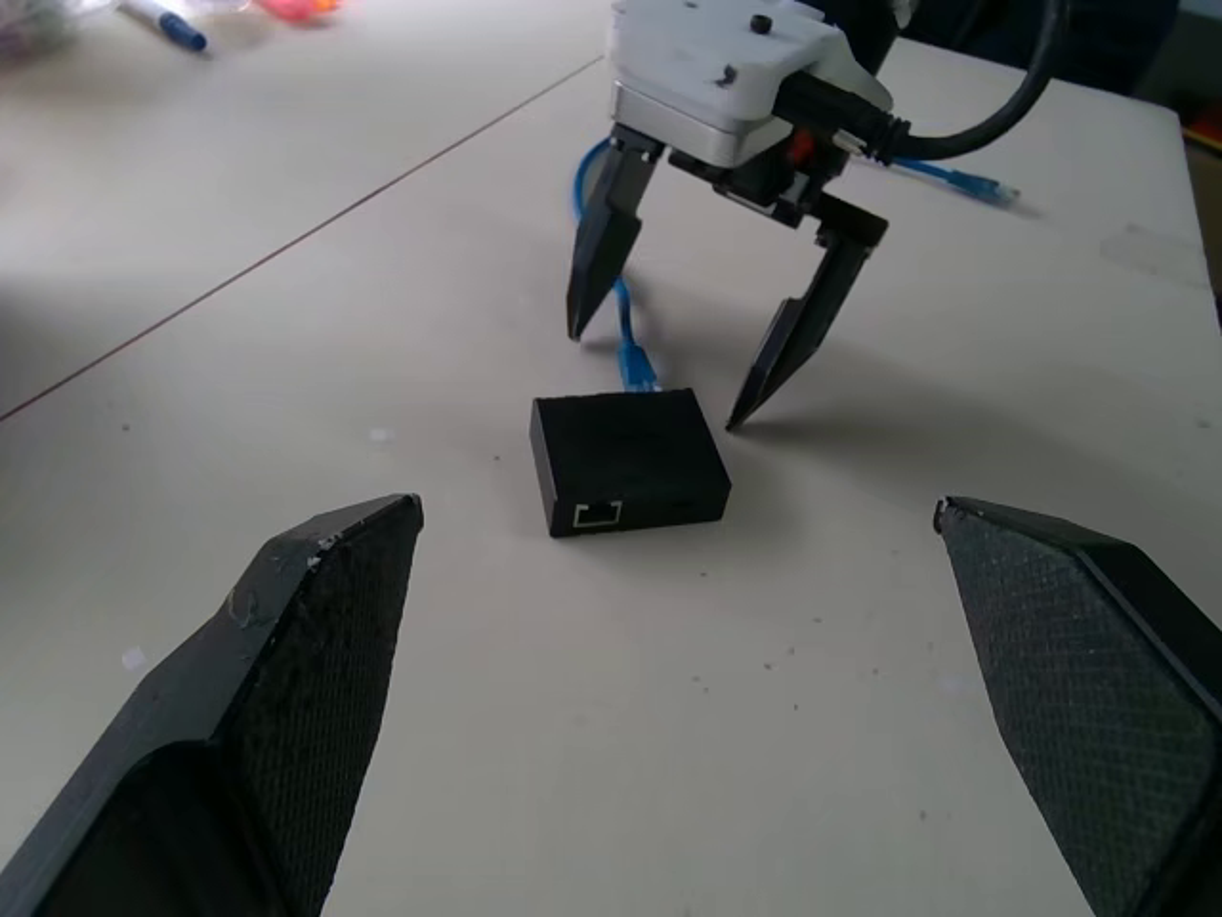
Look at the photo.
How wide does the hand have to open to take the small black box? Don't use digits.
Six centimetres.

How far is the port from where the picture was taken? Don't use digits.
Twenty-three centimetres.

